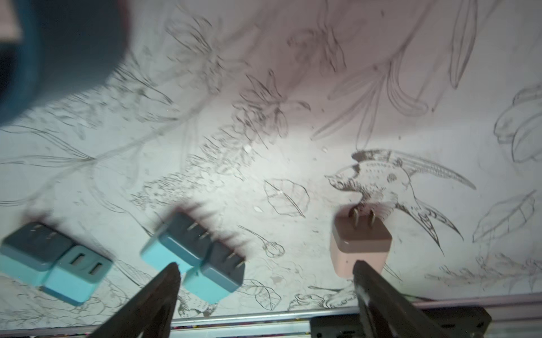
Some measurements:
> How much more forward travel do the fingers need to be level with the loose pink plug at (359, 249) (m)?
0.05 meters
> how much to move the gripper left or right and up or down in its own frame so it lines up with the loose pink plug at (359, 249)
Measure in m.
0.07 meters to the right / 0.04 meters down
